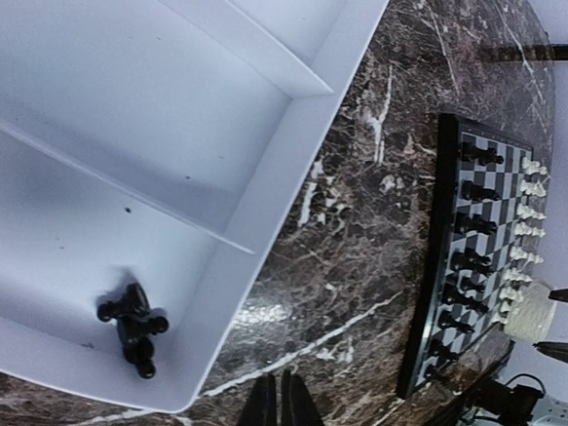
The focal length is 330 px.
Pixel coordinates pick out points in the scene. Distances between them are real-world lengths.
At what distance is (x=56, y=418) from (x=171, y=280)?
10.6 centimetres

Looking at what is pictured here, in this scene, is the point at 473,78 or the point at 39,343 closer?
the point at 39,343

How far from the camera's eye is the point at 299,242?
192mm

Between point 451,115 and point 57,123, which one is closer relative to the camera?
point 57,123

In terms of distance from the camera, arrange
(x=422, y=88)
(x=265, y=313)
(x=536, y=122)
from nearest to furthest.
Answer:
(x=265, y=313), (x=422, y=88), (x=536, y=122)

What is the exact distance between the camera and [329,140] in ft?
0.625

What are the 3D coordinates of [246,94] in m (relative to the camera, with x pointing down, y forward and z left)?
(-0.057, 0.154, 0.018)

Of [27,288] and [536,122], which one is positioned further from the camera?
[536,122]

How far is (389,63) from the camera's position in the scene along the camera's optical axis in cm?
20.9

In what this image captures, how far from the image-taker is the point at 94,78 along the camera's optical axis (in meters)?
0.113

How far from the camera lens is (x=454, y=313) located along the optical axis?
0.309 metres

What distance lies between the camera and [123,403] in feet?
0.361

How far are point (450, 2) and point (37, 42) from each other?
0.324 metres

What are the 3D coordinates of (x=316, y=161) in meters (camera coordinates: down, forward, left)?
(-0.029, 0.188, -0.018)

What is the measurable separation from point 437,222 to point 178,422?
247 millimetres

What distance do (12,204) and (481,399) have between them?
75.0 centimetres

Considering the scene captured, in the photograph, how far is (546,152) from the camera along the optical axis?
51.7cm

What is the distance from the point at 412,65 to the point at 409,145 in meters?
0.062

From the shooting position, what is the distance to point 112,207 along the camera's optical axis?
12.9cm

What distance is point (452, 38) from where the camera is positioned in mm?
253

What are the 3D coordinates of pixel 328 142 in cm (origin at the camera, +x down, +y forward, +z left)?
(-4.1, 19.1, -2.6)

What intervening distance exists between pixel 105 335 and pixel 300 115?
141 millimetres

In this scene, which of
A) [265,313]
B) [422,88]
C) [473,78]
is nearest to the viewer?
[265,313]
